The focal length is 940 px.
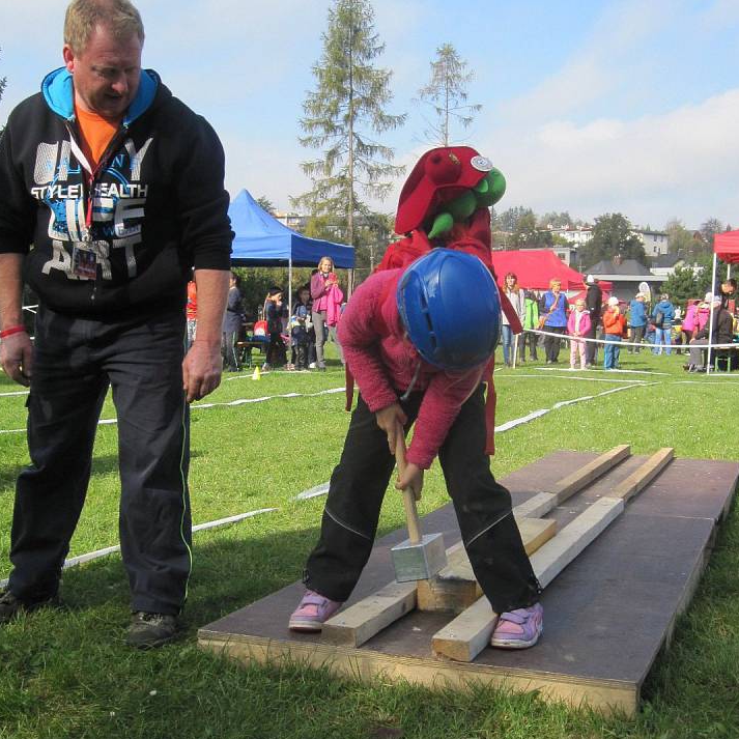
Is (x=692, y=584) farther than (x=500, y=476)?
No

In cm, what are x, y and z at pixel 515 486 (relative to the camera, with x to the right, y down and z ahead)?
(84, 67, 544)

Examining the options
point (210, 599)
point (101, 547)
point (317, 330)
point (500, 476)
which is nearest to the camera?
point (210, 599)

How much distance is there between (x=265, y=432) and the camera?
875cm

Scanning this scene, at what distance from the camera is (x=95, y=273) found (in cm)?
328

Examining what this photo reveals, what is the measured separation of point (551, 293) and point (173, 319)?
2501 centimetres

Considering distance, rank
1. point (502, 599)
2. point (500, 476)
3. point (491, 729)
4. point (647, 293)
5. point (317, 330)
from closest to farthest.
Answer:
point (491, 729) → point (502, 599) → point (500, 476) → point (317, 330) → point (647, 293)

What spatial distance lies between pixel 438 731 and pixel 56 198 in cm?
214

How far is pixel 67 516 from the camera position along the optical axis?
3.56 metres

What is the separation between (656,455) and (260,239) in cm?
1459

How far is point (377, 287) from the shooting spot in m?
3.01

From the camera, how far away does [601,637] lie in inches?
118

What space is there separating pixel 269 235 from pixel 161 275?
16.9m

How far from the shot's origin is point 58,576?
360 centimetres

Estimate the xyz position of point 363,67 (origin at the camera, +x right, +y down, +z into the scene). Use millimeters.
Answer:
(-294, -14255, 44570)

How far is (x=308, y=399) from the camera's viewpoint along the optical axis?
465 inches

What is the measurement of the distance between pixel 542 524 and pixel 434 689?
143 centimetres

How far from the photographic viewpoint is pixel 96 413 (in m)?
3.56

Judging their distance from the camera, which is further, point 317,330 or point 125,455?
point 317,330

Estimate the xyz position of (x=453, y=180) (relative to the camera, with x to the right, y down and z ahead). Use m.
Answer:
(0.29, -0.64, 3.23)

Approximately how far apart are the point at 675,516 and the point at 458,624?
2.12 meters

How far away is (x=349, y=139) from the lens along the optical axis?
45.6 metres

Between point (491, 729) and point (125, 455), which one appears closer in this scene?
point (491, 729)
